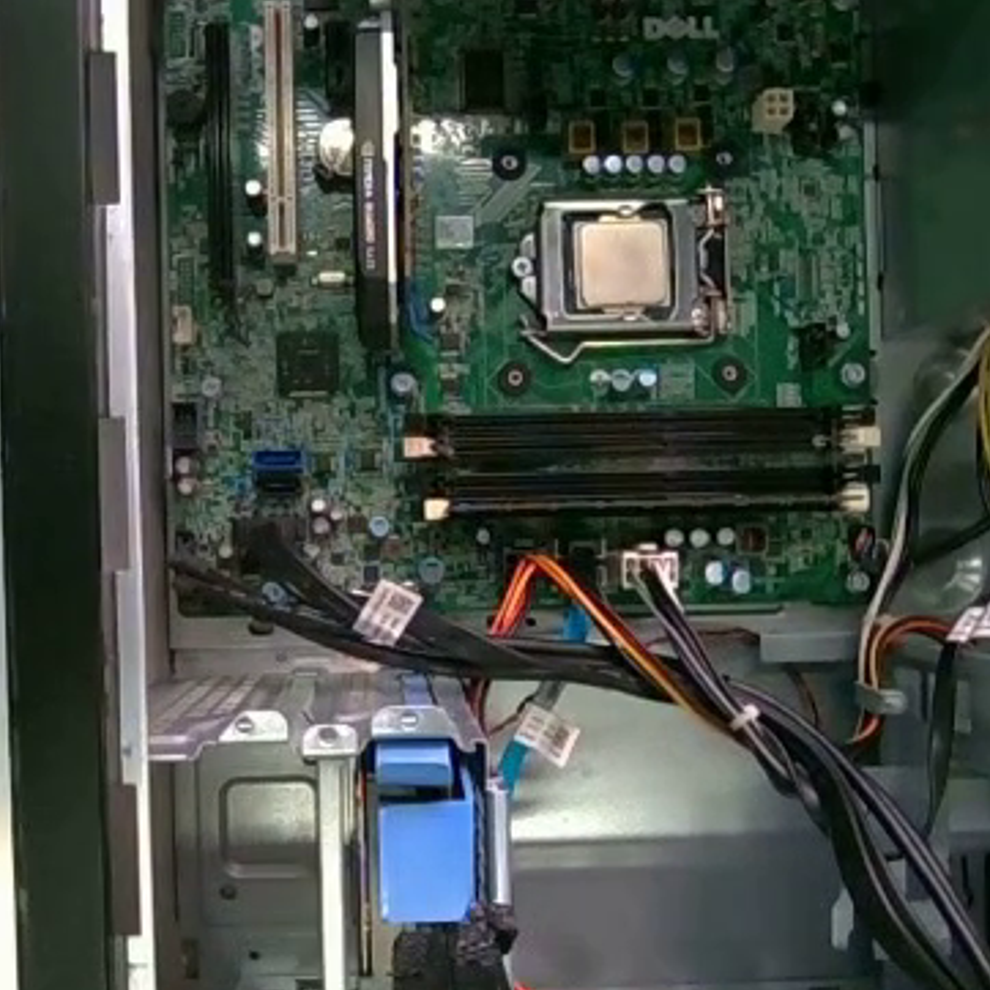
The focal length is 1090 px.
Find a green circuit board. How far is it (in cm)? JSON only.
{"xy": [616, 67], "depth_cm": 36.8}
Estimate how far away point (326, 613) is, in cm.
31.6
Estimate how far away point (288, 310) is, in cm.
37.1
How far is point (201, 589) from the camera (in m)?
0.33
